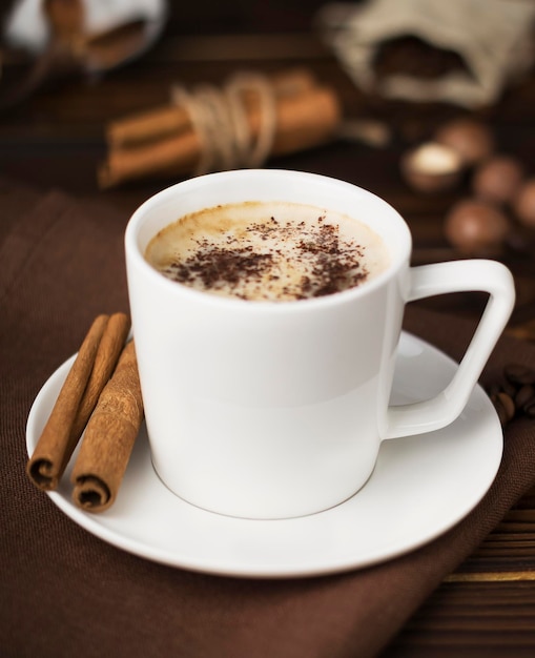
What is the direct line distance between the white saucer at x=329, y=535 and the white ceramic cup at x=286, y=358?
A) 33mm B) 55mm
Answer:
B
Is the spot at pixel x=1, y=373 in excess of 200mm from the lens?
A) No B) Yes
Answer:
B
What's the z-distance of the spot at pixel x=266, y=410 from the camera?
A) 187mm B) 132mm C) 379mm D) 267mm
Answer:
C
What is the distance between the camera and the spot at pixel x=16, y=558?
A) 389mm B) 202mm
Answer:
A
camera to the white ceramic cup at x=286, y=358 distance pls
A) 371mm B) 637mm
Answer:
A
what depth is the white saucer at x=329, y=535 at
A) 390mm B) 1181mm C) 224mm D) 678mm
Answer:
A
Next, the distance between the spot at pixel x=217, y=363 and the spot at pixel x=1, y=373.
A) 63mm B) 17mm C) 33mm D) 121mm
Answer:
D
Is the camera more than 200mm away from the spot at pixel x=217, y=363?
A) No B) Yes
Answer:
B
